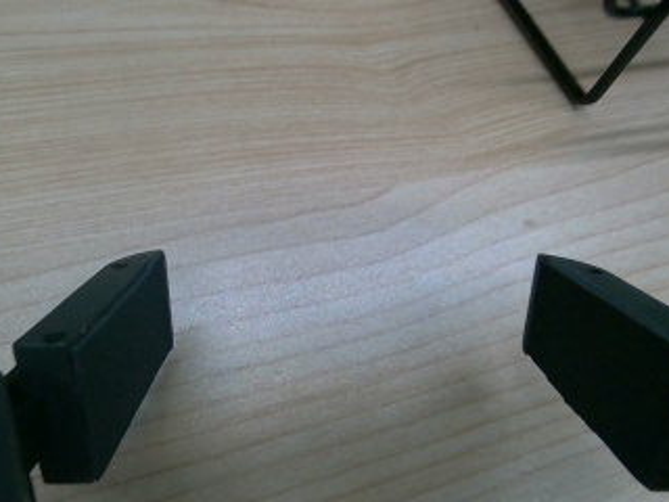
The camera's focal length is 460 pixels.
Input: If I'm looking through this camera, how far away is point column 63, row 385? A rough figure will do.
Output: 6 centimeters.
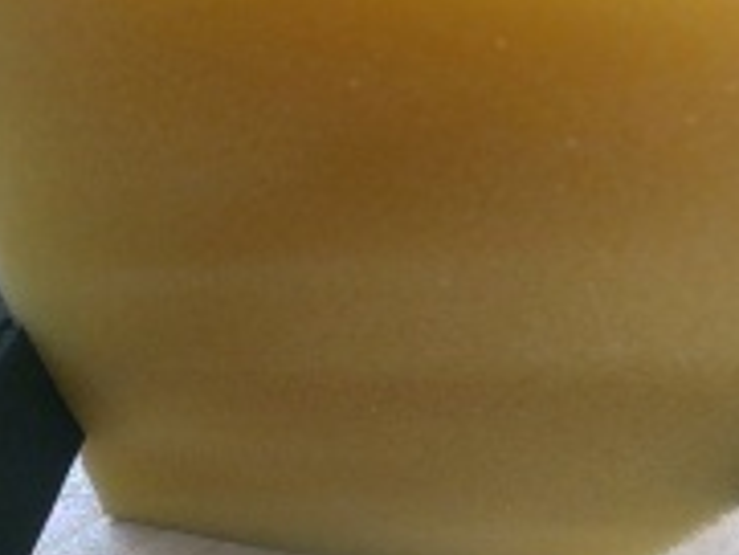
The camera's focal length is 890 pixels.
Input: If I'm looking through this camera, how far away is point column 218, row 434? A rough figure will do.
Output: 8 centimeters.
